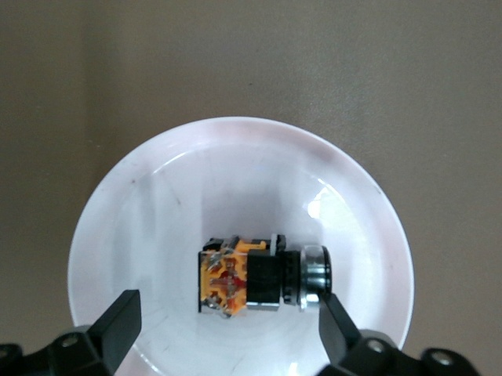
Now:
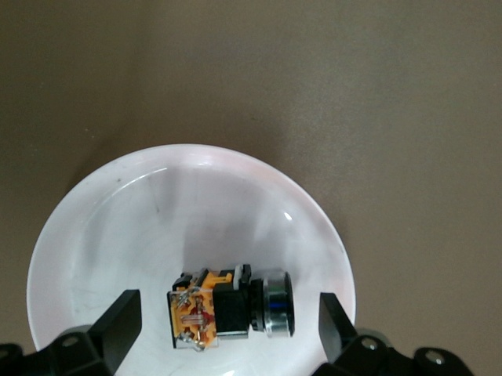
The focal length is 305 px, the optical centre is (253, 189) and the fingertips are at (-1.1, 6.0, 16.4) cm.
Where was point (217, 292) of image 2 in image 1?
[252, 257]
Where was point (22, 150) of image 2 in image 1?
[35, 178]
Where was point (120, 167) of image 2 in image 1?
[130, 165]
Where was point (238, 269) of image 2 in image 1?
[273, 237]
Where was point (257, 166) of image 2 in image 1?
[268, 127]
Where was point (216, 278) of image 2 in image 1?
[248, 245]
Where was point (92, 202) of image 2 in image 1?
[113, 209]
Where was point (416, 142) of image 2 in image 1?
[427, 62]
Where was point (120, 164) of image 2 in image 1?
[130, 163]
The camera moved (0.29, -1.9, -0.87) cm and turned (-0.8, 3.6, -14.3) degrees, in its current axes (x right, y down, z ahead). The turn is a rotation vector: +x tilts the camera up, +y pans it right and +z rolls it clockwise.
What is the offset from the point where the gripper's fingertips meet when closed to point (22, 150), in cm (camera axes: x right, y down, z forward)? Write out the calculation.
Match in image 1: (35, 178)
Lens distortion: small
With the camera's turn undone = (35, 178) rotated by (0.8, -3.6, 14.3) degrees = (15, 114)
Shift in y = 114 - 150 = -36 px
Pixels from centre = 114 - 189 = -75 px
Depth = (focal length × move down - pixels from centre × move ahead) / shift = (305 × (-1.9) - (-75) × (-0.87)) / (-36) = (-579.5 - 65.25) / (-36) = -644.75 / (-36) = 17.9 cm
Right of the camera = (x - centre x) × depth / focal length = (22 - 253) × 17.9 / 305 = -13.6 cm
Down from the camera = (y - centre y) × depth / focal length = (150 - 189) × 17.9 / 305 = -2.3 cm
From the fingertips = (right, down, depth) - fingertips = (-13.6, -2.3, 17.9) - (-1.1, 6.0, 16.4) = (-12.5, -8.3, 1.5) cm
Would the fingertips close on that exact spot? no
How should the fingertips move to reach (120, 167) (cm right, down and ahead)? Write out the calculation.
Match in image 1: (130, 165)
Lens distortion: small
With the camera's turn undone = (130, 165) rotated by (0.8, -3.6, 14.3) degrees = (118, 127)
Shift in y = 127 - 167 = -40 px
Pixels from centre = 127 - 189 = -62 px
Depth = (focal length × move down - pixels from centre × move ahead) / shift = (305 × (-1.9) - (-62) × (-0.87)) / (-40) = (-579.5 - 53.94) / (-40) = -633.44 / (-40) = 15.8 cm
Right of the camera = (x - centre x) × depth / focal length = (120 - 253) × 15.8 / 305 = -6.9 cm
Down from the camera = (y - centre y) × depth / focal length = (167 - 189) × 15.8 / 305 = -1.1 cm
From the fingertips = (right, down, depth) - fingertips = (-6.9, -1.1, 15.8) - (-1.1, 6.0, 16.4) = (-5.8, -7.1, -0.6) cm
Would the fingertips close on that exact spot? no
